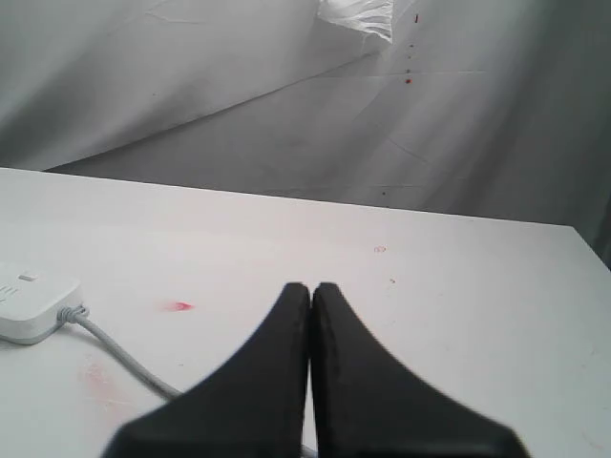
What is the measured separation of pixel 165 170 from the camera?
1030 mm

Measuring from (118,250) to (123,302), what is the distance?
10.6 cm

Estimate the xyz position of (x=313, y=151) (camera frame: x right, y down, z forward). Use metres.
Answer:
(0.017, -0.121, 0.973)

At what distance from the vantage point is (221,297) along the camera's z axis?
468mm

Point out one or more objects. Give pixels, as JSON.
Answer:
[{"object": "cord", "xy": [119, 357]}]

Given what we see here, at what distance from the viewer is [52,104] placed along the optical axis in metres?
0.96

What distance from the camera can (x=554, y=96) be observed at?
87.4 cm

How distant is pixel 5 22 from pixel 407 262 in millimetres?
866

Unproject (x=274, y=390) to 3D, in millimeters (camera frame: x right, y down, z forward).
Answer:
(-4, 26, 68)

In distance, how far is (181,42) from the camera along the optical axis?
2.966 feet

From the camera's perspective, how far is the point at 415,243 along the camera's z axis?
23.21 inches

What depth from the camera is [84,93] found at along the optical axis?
3.139 ft

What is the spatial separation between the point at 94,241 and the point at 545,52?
803 millimetres

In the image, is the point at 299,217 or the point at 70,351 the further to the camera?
the point at 299,217

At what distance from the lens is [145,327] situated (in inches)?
16.55

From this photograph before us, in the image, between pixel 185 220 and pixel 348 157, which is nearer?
pixel 185 220

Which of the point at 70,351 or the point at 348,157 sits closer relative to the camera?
the point at 70,351

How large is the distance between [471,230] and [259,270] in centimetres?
29.8
